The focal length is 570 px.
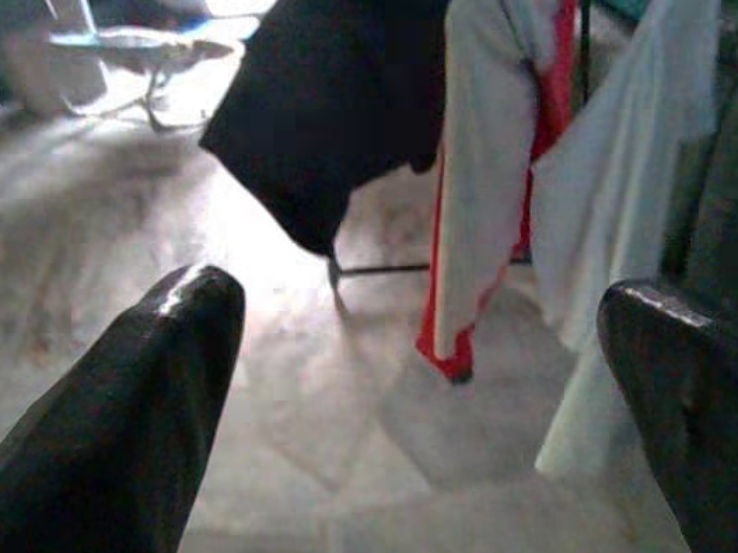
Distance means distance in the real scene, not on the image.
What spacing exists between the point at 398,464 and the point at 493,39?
26.16 inches

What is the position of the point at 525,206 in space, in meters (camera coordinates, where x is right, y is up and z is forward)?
(0.205, 0.091, 0.733)

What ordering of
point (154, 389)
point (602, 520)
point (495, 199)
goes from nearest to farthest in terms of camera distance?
point (154, 389) → point (495, 199) → point (602, 520)

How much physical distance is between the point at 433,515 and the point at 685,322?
87.2 cm

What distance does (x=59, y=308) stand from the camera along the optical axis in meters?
1.222

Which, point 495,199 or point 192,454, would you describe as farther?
point 495,199

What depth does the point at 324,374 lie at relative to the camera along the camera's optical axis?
1.075 metres

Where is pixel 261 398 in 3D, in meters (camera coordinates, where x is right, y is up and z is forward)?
(-0.192, -0.218, 1.031)

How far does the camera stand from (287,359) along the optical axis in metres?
1.107

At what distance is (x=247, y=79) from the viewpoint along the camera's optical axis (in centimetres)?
50.7

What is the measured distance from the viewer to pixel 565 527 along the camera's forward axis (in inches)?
33.75

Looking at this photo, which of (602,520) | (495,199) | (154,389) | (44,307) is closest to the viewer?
(154,389)

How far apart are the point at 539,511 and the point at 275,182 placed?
0.658 metres

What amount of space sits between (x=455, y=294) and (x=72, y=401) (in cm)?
60.2

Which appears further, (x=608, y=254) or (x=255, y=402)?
(x=255, y=402)

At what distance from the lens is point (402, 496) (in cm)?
89.2

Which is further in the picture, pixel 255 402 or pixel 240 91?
pixel 255 402

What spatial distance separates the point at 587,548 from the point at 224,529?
540 mm

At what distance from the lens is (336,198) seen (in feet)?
1.995

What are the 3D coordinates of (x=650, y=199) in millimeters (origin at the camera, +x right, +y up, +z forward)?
(305, 83, 601)

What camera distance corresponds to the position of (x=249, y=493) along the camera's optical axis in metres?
0.897

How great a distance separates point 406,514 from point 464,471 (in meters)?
0.119

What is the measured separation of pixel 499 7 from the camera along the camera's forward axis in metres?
0.537
